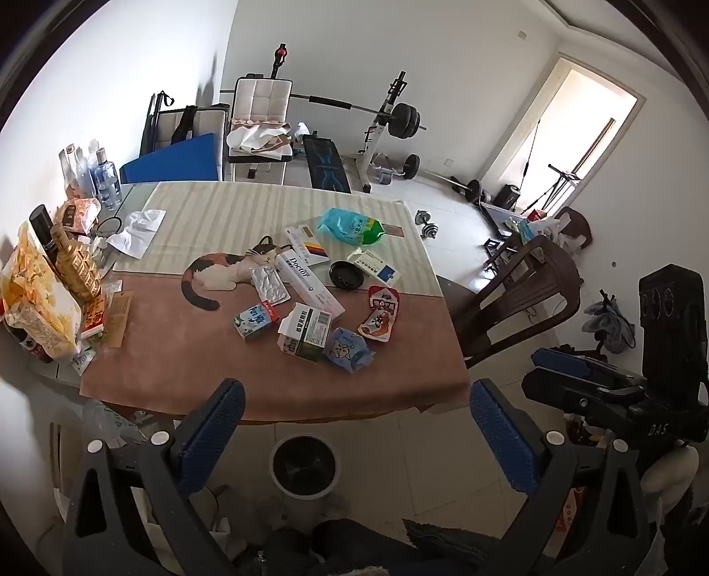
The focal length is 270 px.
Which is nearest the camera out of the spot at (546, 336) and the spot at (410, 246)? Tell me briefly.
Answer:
Pretty sure it's the spot at (410, 246).
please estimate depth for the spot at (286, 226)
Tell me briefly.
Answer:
Its depth is about 0.759 m.
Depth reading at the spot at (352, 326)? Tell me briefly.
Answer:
It's 0.643 m away.
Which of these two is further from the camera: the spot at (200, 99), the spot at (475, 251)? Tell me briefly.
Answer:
Probably the spot at (475, 251).
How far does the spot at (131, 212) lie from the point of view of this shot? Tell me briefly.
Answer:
Around 0.602 m.
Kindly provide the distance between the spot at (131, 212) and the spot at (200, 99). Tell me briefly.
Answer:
Around 1.440 m.
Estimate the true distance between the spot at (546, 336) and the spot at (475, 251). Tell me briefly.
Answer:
Roughly 1.000 m.
